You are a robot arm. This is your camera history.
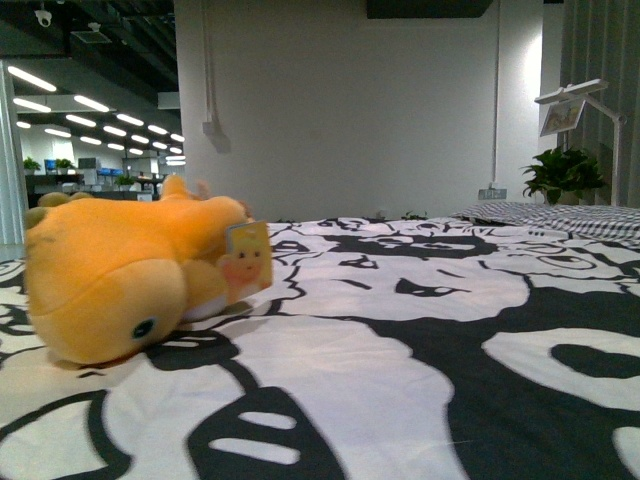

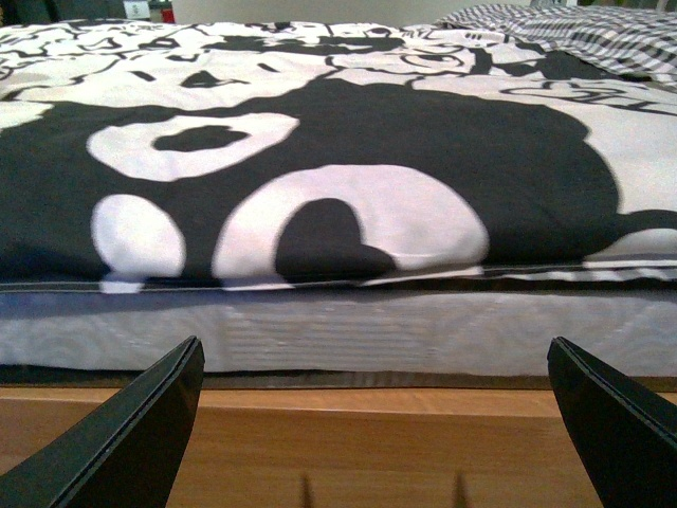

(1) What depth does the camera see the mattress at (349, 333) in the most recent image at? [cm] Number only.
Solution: 20.5
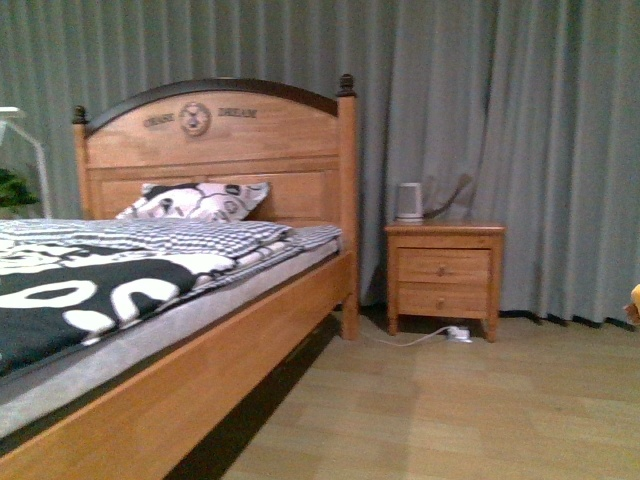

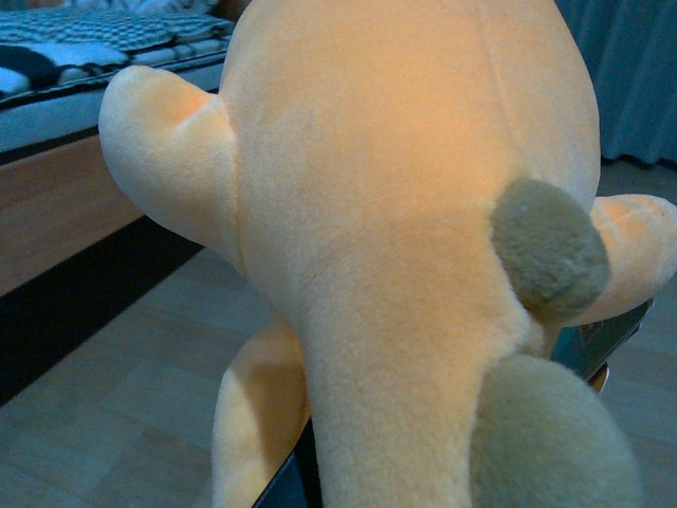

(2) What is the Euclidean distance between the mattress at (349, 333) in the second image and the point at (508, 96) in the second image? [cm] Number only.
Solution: 20.2
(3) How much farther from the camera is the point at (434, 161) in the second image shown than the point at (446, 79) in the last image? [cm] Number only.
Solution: 13.2
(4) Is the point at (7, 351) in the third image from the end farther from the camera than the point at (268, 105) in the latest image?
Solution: Yes
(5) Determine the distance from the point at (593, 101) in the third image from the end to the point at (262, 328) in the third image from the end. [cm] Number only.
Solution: 25.8
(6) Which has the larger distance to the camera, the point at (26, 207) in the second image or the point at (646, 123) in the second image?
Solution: point at (646, 123) in the second image
